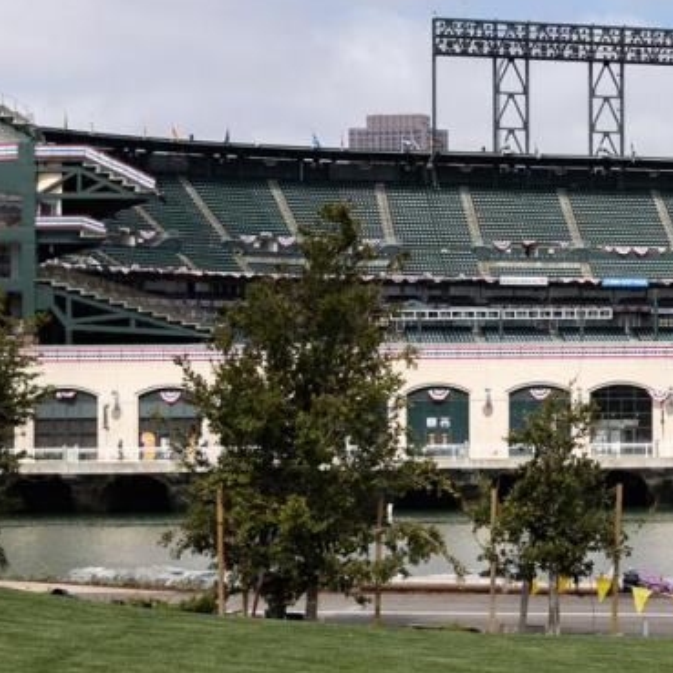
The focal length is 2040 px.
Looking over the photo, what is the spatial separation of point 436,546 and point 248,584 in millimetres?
4172

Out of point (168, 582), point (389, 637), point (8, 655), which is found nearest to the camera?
point (8, 655)

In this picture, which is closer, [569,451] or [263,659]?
[263,659]

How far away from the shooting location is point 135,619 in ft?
115

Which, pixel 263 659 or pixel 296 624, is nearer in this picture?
pixel 263 659

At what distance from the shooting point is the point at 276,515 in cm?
4311

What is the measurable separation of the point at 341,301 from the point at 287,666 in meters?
17.3

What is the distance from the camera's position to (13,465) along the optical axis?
45.5 metres

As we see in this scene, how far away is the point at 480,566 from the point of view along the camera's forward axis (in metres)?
68.4

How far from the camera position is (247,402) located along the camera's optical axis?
44474mm

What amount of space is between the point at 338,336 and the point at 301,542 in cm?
472

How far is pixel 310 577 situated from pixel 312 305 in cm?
597

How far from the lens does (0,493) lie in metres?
46.5

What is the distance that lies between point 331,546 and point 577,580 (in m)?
7.49

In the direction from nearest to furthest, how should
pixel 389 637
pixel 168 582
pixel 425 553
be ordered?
pixel 389 637 < pixel 425 553 < pixel 168 582

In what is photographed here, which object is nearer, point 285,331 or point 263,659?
point 263,659

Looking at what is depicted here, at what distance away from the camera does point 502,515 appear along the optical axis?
159 feet

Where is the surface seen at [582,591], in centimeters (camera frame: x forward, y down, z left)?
(5550, 693, -668)

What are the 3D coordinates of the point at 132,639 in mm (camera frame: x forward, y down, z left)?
(31317, 4600, 3100)

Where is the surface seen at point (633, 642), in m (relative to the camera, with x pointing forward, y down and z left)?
(36.08, 5.41, -5.24)

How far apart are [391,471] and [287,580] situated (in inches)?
129

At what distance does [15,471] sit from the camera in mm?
45671

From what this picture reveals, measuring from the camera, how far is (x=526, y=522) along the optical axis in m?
48.1
